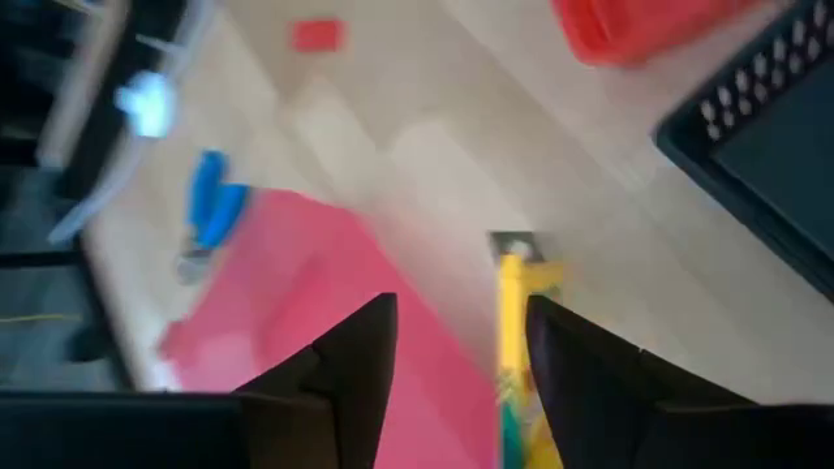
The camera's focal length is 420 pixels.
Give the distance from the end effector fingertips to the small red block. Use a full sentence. The small red block sits 28.8 cm from the gripper's fingertips.
